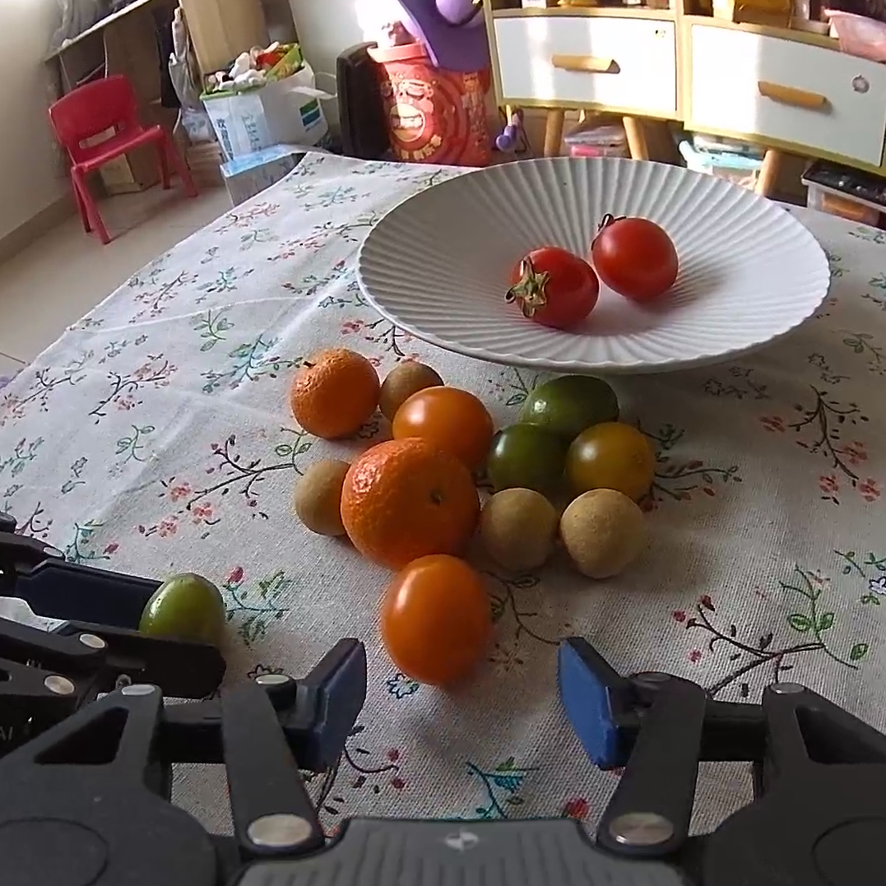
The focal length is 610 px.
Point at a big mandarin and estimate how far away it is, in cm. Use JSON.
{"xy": [409, 502], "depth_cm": 17.0}
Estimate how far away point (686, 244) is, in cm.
27.3
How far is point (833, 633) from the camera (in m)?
0.153
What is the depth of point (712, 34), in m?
0.735
